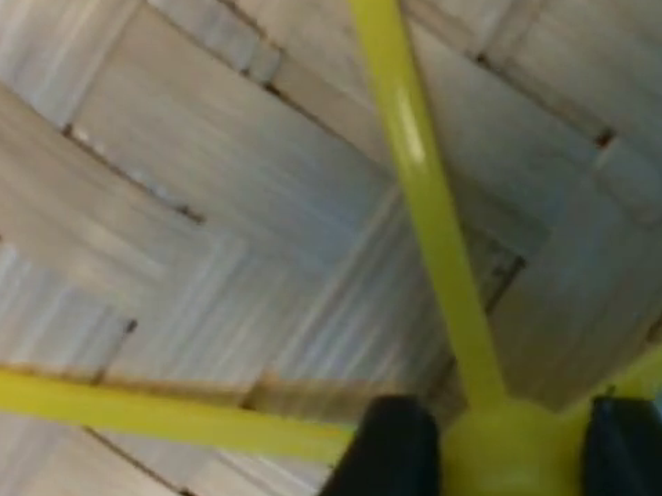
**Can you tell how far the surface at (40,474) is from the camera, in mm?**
143 mm.

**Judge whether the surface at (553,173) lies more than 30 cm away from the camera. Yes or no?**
No.

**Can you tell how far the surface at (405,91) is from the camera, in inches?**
5 in.

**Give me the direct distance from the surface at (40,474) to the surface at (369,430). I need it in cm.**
5 cm.

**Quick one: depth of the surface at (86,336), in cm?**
13 cm.

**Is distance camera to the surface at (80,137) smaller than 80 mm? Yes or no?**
No.

